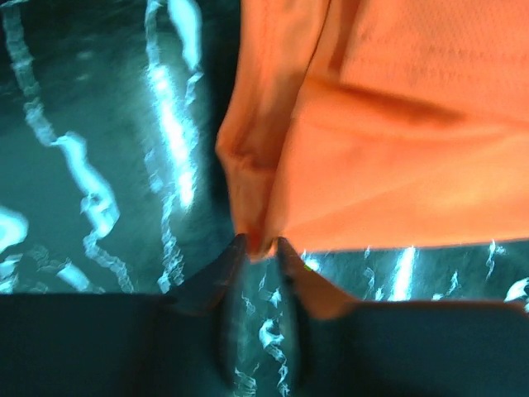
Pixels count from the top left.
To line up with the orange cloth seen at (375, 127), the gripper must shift right.
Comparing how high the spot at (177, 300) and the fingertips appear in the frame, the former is lower.
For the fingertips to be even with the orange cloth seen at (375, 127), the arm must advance 2 centimeters.
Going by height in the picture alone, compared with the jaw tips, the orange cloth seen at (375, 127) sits higher.
